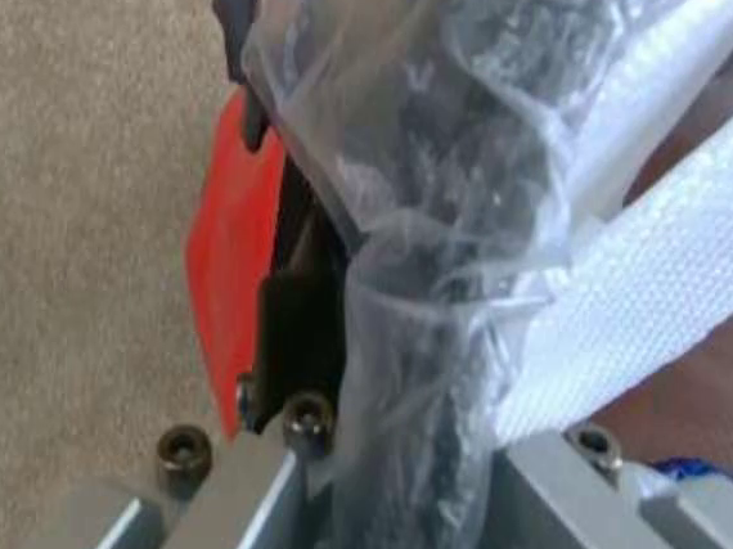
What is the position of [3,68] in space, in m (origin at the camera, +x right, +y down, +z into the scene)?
(-0.230, -0.098, 0.370)

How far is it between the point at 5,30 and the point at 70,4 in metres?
0.04

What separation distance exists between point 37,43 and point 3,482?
209 mm

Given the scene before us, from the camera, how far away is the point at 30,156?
0.37m

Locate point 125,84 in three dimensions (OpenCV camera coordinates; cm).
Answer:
(-16.2, -9.6, 40.3)

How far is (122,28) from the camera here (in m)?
0.41

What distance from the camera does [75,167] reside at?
1.253 ft

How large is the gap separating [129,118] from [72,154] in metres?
0.04

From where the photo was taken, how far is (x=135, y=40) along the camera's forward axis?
1.343 feet

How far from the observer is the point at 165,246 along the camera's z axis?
407 mm

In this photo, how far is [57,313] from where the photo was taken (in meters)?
0.37

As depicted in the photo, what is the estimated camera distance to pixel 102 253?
0.38m

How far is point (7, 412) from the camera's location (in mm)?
350

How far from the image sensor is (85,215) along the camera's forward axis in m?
0.38

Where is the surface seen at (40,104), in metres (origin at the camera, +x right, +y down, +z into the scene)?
(-0.209, -0.082, 0.378)
